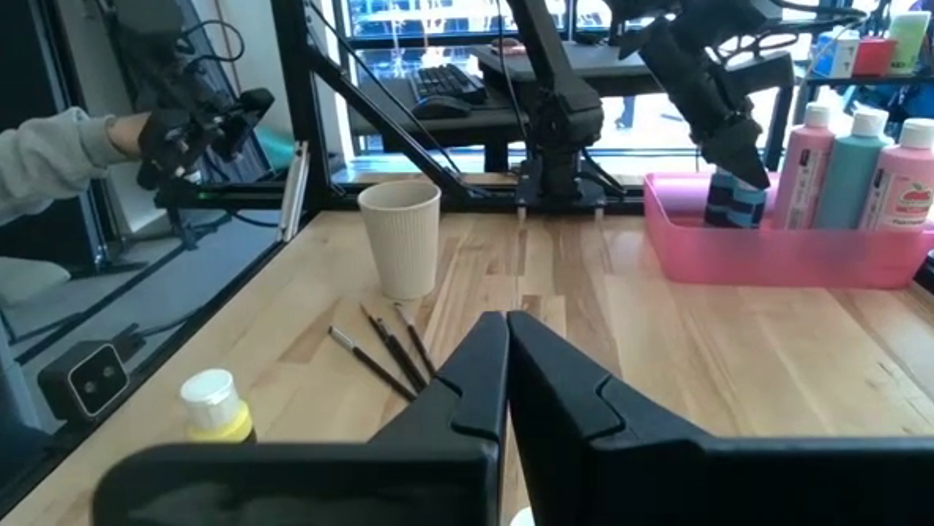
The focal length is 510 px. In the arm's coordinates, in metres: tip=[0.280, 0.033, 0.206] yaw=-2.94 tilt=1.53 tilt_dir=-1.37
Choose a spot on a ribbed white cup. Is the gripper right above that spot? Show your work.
Ribbed white cup: at (396, 195)
Going straight down, the gripper lands: below the picture
Gap right in the picture ≈ -0.087 m
Gap up in the picture ≈ 0.427 m
Picture right, in the arm's axes = (cos(yaw), sin(yaw)) = (cos(-2.94), sin(-2.94)) = (-0.980, -0.200)
Picture up, in the arm's axes = (-sin(yaw), cos(yaw)) = (0.200, -0.980)
Move = gap right * picture right + gap up * picture up = -0.087 * (-0.980, -0.200) + 0.427 * (0.200, -0.980) = (0.171, -0.401) m
New position = tip + move = (0.280, 0.033) + (0.171, -0.401) = (0.451, -0.368) m
Length of the move = sqrt(0.171^2 + (-0.401)^2) = 0.436 m
Lined up (within 0.02 m)? 0.436 >= 0.02, so no
